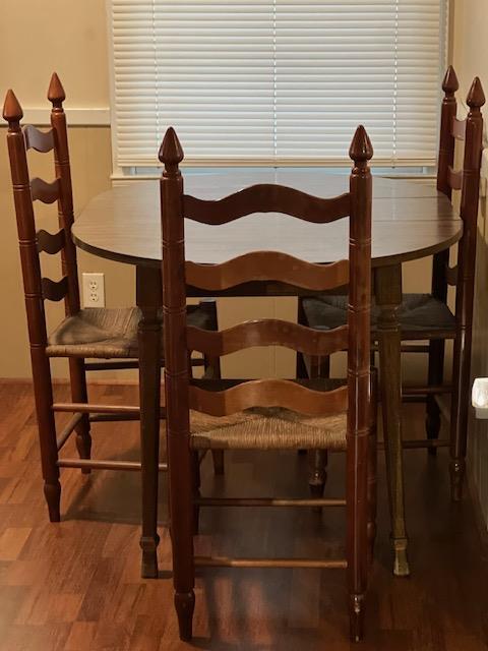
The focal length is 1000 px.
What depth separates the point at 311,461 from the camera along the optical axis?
9.36 ft

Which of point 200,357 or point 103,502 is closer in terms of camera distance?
point 103,502

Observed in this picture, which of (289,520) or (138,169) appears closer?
(289,520)

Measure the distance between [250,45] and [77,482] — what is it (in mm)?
1496

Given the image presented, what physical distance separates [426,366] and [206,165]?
102 centimetres

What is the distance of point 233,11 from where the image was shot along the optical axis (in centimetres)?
320

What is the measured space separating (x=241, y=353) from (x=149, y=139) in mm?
801

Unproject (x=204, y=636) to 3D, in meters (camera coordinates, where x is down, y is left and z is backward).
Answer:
(0.68, 0.09, -2.18)

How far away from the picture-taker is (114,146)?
333 cm

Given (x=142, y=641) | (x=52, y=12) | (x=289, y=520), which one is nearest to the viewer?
(x=142, y=641)

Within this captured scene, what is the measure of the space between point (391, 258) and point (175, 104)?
4.58 ft

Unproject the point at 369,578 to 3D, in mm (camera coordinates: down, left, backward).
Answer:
(605, -301, -2385)

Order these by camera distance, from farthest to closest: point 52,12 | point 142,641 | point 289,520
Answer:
point 52,12 > point 289,520 > point 142,641

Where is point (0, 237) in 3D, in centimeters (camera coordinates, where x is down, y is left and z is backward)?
(-31, 84, -345)

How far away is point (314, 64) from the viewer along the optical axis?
3.24 m

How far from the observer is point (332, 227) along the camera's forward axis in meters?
2.44

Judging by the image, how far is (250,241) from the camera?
2.34 meters

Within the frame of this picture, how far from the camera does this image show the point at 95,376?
3619mm

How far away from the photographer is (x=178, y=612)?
2.16 m

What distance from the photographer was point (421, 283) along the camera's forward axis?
3.39 meters

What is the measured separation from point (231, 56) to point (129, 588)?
1755 millimetres

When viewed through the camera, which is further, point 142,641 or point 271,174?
point 271,174

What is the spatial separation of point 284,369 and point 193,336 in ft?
5.17
